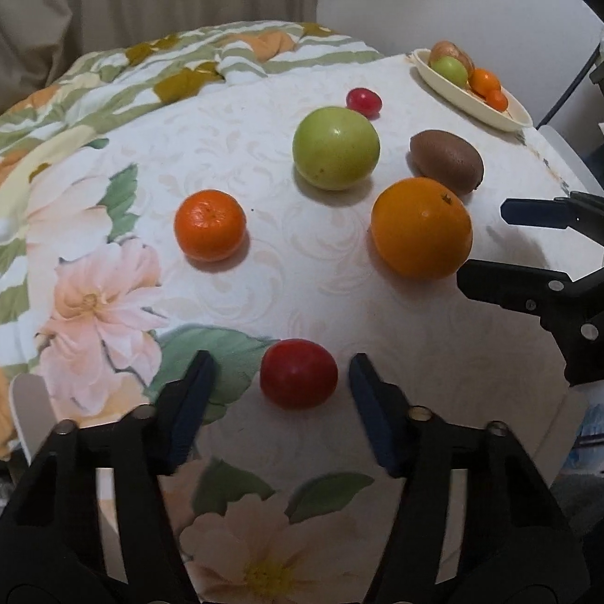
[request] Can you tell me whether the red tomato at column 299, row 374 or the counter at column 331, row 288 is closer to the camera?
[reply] the red tomato
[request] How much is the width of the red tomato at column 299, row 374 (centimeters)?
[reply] approx. 3.3cm
